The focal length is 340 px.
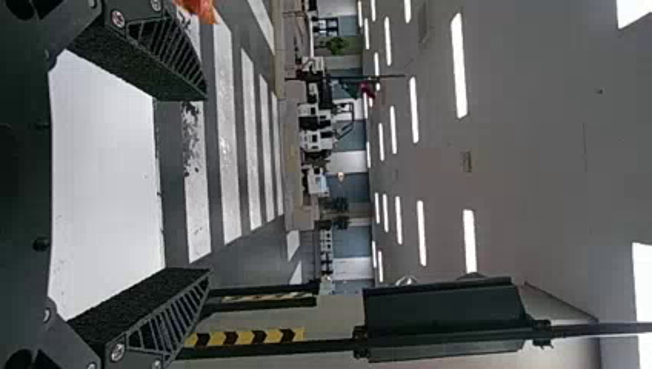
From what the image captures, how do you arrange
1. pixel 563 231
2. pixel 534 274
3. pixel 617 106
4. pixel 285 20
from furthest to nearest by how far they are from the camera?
pixel 285 20 → pixel 534 274 → pixel 563 231 → pixel 617 106

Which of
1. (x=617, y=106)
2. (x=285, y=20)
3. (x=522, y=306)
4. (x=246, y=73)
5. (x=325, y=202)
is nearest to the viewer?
(x=522, y=306)

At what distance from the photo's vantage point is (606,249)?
201.7cm

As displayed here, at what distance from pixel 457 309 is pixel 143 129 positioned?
1.462 meters

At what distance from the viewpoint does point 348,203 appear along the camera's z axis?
1401.1 centimetres

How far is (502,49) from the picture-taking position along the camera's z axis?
314.3cm

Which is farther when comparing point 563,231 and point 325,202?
point 325,202

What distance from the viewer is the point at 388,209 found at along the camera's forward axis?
10.427 m

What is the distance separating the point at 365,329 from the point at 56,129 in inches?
55.69

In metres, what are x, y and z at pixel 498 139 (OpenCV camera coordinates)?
(1.660, -0.436, 3.293)

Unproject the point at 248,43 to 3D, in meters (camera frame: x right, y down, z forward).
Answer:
(-1.089, -1.831, 4.369)

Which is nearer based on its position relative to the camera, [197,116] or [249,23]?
[197,116]

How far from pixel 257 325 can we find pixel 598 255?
231.6 cm

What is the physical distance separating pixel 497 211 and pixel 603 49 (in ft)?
5.866

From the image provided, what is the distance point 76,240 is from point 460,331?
4.969 ft

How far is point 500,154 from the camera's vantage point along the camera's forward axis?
326.1 cm

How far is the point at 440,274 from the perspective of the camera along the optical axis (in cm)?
538.2

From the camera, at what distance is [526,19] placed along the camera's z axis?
2.715m

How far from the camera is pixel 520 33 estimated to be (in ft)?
9.262

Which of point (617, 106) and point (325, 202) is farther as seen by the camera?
point (325, 202)

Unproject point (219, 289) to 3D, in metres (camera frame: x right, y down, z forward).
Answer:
(-0.883, 0.842, 2.622)

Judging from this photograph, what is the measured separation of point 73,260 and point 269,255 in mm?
4780

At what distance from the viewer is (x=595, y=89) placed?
204.3cm
